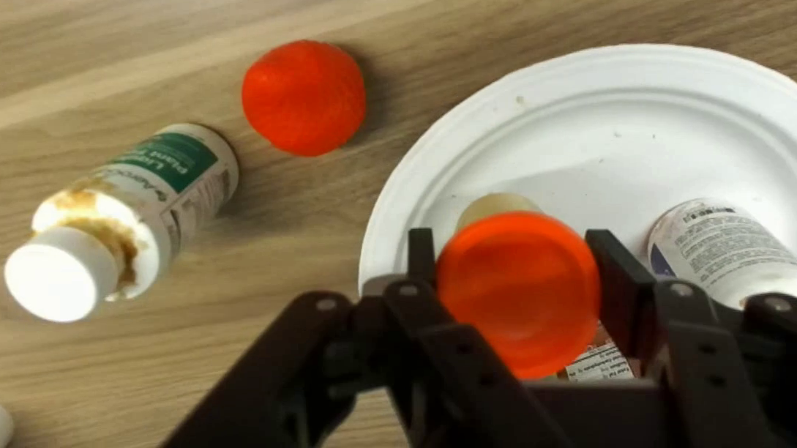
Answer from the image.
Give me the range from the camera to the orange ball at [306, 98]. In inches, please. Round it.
It's roughly 7 inches from the lens.

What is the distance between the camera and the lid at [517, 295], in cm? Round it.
It's about 16 centimetres away.

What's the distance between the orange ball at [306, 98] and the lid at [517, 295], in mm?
Around 94 millimetres.

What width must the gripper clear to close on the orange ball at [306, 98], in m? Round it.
It's about 0.04 metres across.

